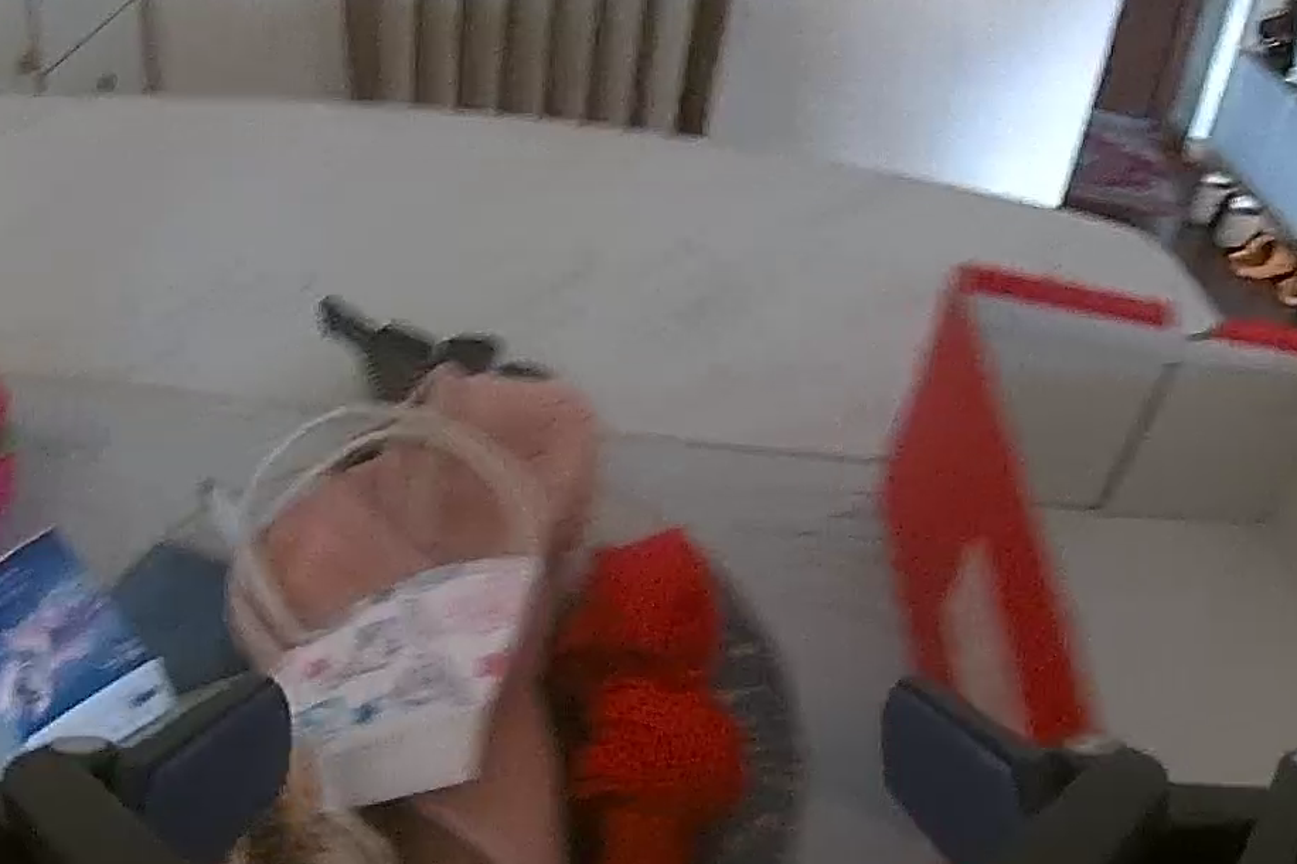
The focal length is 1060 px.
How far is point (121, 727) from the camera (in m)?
0.305
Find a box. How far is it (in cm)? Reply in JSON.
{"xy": [1219, 555], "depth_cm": 41.6}
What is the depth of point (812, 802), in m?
0.323
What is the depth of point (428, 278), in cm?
53.0
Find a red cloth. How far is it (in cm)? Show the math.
Location: (660, 761)
Opposite edges: (572, 763), (743, 751)
Apparent size = √((743 − 572)² + (763 − 751)²) = 171 px
True size ≈ 4.9 cm
Depth = focal length × true size / apparent size = 1060 × 4.9 / 171 = 30.4 cm
